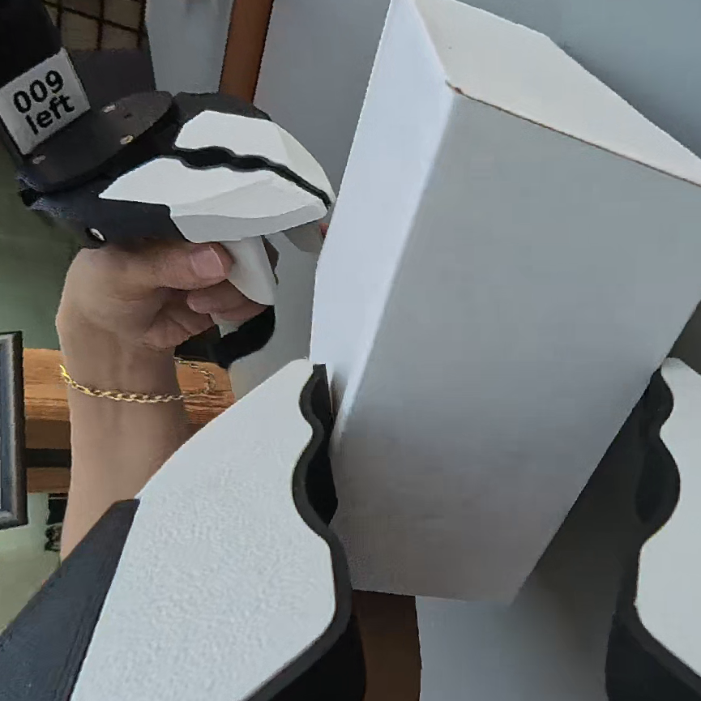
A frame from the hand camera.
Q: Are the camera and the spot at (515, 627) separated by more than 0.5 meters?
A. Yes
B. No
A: B. No
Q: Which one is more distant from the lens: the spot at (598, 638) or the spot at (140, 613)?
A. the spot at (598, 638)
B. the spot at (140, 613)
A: A. the spot at (598, 638)
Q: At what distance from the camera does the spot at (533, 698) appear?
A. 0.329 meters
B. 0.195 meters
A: B. 0.195 meters
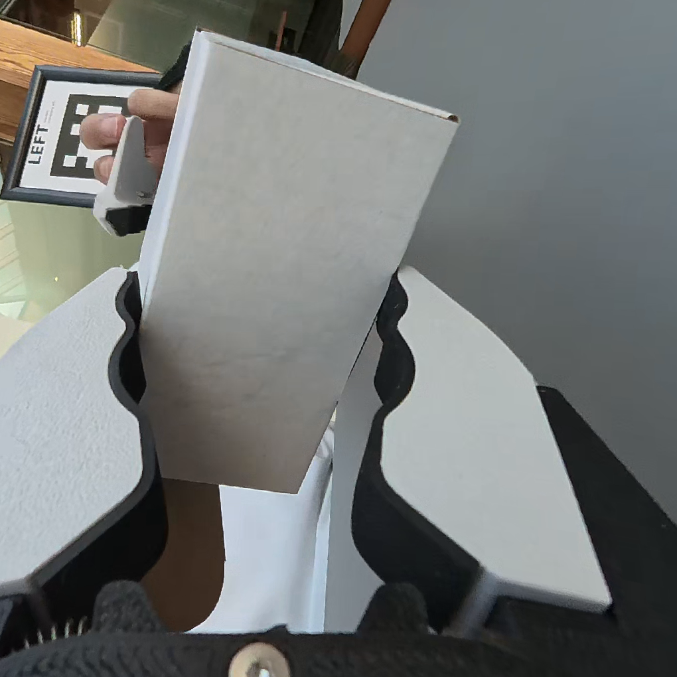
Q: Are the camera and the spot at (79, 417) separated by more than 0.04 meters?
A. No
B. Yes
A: B. Yes
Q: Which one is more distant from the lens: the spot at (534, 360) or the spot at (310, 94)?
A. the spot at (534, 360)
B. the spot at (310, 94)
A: A. the spot at (534, 360)
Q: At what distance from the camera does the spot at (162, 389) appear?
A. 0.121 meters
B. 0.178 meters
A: A. 0.121 meters
